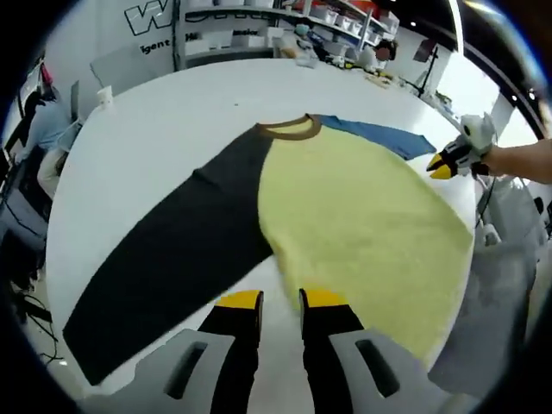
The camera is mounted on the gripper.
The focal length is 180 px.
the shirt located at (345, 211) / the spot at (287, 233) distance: 8 cm
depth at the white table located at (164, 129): 28 cm
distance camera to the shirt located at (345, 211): 22 cm
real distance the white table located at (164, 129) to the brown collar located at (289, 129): 24 cm
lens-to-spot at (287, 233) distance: 19 cm
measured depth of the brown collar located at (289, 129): 31 cm
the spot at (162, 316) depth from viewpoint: 12 cm
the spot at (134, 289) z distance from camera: 13 cm
